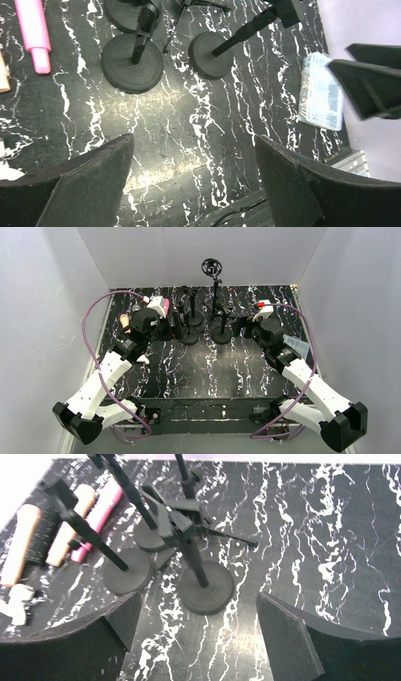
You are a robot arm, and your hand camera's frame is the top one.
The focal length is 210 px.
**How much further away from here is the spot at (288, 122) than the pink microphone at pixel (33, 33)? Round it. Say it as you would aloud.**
Twenty-five centimetres

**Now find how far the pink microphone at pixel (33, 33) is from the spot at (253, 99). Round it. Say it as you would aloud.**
Forty-five centimetres

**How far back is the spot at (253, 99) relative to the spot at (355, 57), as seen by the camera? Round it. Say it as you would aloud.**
Twenty-one centimetres

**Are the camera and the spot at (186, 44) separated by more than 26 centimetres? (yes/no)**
Yes

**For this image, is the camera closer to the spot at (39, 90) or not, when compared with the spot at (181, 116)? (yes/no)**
Yes

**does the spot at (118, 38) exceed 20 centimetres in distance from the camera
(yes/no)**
Yes

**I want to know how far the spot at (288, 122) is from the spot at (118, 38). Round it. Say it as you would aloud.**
Forty-seven centimetres

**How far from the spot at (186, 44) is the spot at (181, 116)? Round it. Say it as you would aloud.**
Sixteen centimetres

